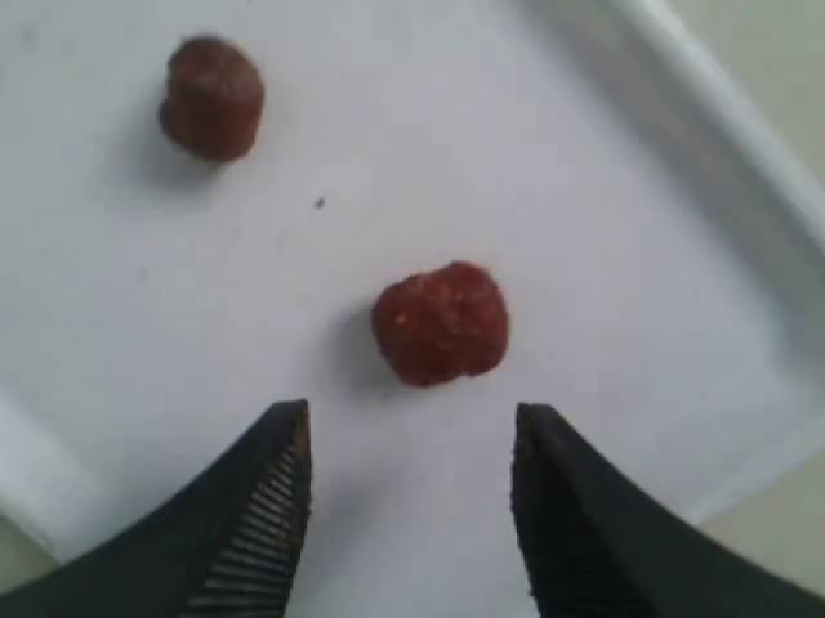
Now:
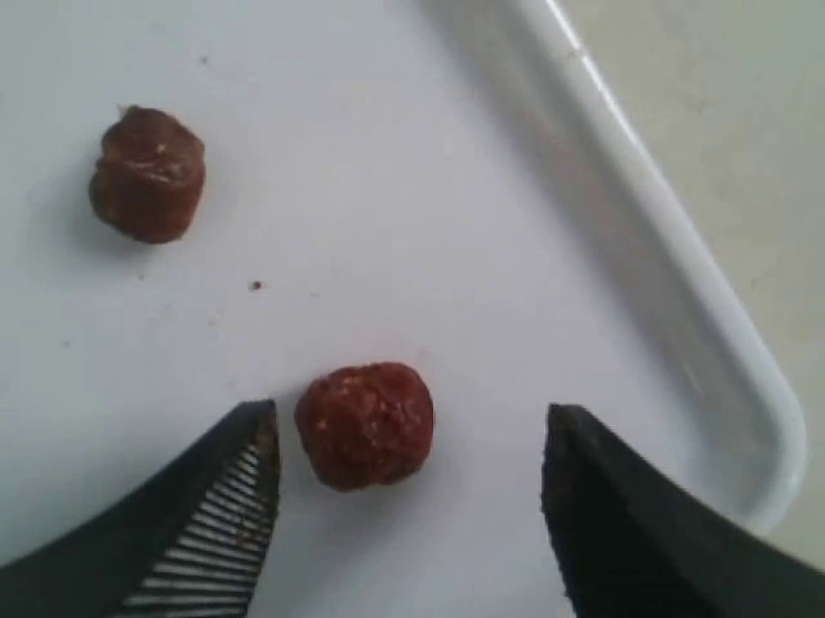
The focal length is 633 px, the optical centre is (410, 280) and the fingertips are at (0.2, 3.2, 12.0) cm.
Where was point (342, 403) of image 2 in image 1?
[419, 299]
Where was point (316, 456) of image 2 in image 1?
[394, 357]
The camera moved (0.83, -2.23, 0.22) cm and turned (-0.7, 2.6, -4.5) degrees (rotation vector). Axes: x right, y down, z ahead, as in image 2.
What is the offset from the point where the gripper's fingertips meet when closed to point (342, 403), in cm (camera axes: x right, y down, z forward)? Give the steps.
Same point in image 1: (419, 299)
Lens distortion: small
Without the rotation = (419, 299) rotated by (0.7, -2.6, 4.5) degrees = (389, 291)
Disparity in y = 291 - 403 = -112 px
Pixels from centre = 291 - 280 = 11 px
Depth = (focal length * move down - pixels from centre * move ahead) / disparity = (633 * (-2.23) - 11 * 0.22) / (-112) = (-1411.59 - 2.42) / (-112) = -1414.01 / (-112) = 12.6 cm
Right of the camera = (x - centre x) * depth / focal length = (342 - 410) * 12.6 / 633 = -1.4 cm
Down from the camera = (y - centre y) * depth / focal length = (403 - 280) * 12.6 / 633 = 2.4 cm
From the fingertips = (right, down, depth) - fingertips = (-1.4, 2.4, 12.6) - (0.2, 3.2, 12.0) = (-1.6, -0.8, 0.6) cm
Would closing now pinch that exact spot? maybe
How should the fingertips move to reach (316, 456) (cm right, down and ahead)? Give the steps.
Same point in image 1: (394, 357)
Lens distortion: small
Without the rotation = (394, 357) rotated by (0.7, -2.6, 4.5) degrees = (360, 347)
Disparity in y = 347 - 456 = -109 px
Pixels from centre = 347 - 280 = 67 px
Depth = (focal length * move down - pixels from centre * move ahead) / disparity = (633 * (-2.23) - 67 * 0.22) / (-109) = (-1411.59 - 14.74) / (-109) = -1426.33 / (-109) = 13.1 cm
Right of the camera = (x - centre x) * depth / focal length = (316 - 410) * 13.1 / 633 = -1.9 cm
Down from the camera = (y - centre y) * depth / focal length = (456 - 280) * 13.1 / 633 = 3.6 cm
From the fingertips = (right, down, depth) - fingertips = (-1.9, 3.6, 13.1) - (0.2, 3.2, 12.0) = (-2.1, 0.4, 1.1) cm
Would closing now pinch that exact spot? maybe
